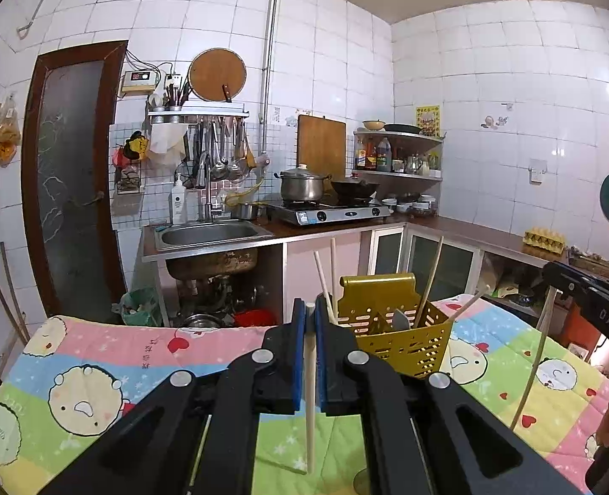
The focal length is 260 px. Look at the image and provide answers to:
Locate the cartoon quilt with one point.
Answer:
(97, 374)

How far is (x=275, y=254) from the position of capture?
1.23m

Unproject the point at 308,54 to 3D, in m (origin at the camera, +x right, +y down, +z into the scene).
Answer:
(0.024, -1.413, 1.539)

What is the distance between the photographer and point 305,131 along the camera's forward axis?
1.69 meters

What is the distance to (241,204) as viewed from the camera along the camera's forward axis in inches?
59.90

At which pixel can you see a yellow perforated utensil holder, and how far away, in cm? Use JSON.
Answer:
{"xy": [389, 336], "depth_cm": 26.3}

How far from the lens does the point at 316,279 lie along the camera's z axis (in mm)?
1389

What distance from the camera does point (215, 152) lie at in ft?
4.33

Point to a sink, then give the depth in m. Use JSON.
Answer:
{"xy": [208, 233], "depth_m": 1.191}

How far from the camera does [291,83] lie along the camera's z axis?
1543mm

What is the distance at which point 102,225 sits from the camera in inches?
45.05

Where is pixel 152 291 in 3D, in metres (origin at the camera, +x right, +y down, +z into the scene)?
(-0.852, 0.249, 1.272)

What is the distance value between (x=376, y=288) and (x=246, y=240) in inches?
32.24

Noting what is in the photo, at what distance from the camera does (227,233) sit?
1.22 m

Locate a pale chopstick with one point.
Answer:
[309,396]

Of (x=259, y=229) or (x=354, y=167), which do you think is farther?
(x=354, y=167)

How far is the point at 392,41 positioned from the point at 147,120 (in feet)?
7.77

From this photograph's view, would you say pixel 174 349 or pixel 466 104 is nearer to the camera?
pixel 174 349

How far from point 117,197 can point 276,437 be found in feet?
4.74

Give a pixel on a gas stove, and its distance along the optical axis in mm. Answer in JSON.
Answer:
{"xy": [331, 214], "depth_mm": 1358}

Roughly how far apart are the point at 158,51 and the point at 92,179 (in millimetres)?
827

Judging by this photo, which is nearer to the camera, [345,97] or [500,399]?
[500,399]
